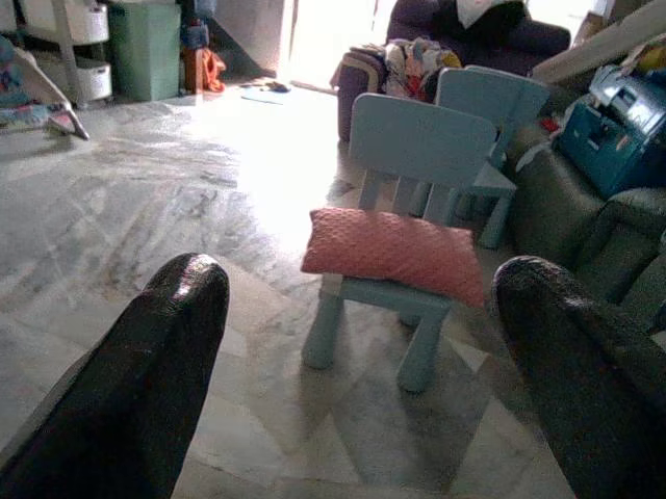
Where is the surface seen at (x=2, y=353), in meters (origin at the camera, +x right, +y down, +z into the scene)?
(-0.843, 0.264, 1.062)

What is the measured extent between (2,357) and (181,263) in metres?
1.280

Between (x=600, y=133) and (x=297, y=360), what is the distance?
124.4cm

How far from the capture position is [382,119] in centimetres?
112.3

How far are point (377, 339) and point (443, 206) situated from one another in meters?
0.454

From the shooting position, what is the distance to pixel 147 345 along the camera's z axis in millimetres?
67

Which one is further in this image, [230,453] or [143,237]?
[143,237]

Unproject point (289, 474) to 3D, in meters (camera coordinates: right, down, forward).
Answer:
(-0.109, 0.497, 0.934)

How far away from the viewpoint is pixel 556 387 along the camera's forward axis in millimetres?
80

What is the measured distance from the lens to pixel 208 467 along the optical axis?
3.017 ft

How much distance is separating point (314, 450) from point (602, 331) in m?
1.028

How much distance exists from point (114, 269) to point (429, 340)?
1.018 m

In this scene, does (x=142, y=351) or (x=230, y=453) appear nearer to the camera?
(x=142, y=351)

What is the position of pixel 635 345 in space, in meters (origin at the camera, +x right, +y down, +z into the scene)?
(0.045, 0.015, 0.066)

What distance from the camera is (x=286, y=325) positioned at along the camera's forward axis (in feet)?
4.275

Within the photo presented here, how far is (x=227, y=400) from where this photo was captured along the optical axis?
1.054 meters

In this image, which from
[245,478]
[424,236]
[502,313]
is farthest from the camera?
[424,236]

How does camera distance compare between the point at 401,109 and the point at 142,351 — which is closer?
the point at 142,351

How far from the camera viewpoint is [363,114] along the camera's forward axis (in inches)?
44.22

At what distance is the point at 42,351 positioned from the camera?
1.086 metres

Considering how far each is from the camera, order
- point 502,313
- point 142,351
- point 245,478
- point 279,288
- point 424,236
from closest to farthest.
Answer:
point 142,351, point 502,313, point 245,478, point 424,236, point 279,288

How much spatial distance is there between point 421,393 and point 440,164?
2.070ft

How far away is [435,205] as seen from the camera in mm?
1206
